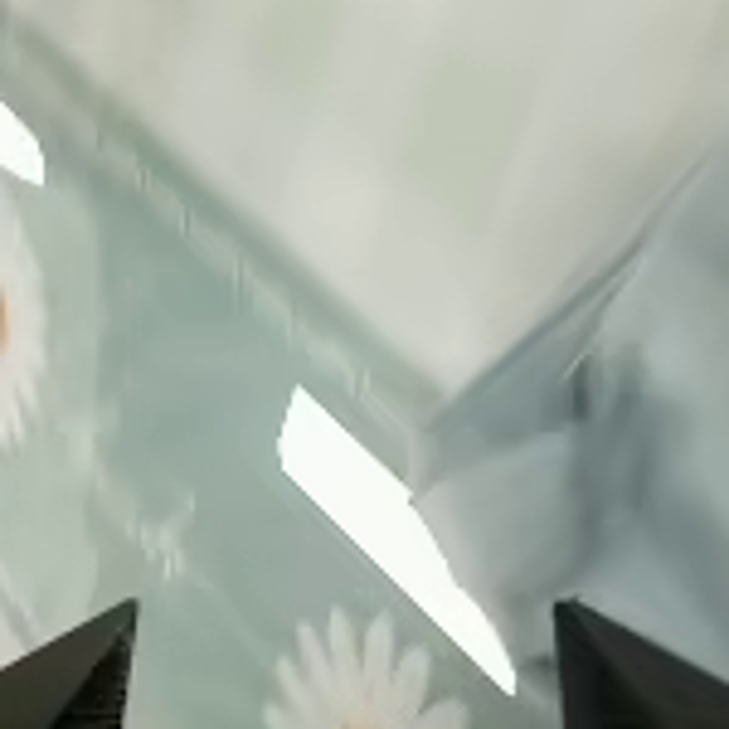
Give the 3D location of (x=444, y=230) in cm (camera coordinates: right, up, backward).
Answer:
(2.3, 3.8, -32.3)

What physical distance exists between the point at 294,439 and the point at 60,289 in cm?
17.5

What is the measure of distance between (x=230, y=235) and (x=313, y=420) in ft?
0.251

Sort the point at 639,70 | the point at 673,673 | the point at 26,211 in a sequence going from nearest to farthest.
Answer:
the point at 673,673 → the point at 639,70 → the point at 26,211

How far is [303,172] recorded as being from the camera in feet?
1.217

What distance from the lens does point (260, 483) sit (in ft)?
1.355

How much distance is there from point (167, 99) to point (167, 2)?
35 mm

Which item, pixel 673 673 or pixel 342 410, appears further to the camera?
pixel 342 410

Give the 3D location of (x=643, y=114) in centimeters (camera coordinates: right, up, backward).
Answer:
(6.6, 5.9, -26.9)

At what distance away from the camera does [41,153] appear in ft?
1.667

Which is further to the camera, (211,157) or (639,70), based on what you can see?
(211,157)

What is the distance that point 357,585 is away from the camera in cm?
37.6

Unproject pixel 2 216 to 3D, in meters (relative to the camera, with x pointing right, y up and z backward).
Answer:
(-0.178, 0.073, -0.546)

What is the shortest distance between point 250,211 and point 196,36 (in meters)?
0.069

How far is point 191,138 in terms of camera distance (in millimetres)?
417

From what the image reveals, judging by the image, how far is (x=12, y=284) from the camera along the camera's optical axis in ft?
1.794

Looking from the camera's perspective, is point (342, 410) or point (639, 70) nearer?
point (639, 70)

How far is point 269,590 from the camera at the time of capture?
41.6 cm

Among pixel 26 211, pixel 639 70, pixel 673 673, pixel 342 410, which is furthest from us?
pixel 26 211

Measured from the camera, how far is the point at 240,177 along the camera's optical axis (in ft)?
1.305

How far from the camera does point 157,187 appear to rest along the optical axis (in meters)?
0.438

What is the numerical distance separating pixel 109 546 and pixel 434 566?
21.6 cm

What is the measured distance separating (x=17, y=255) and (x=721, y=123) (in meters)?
0.376
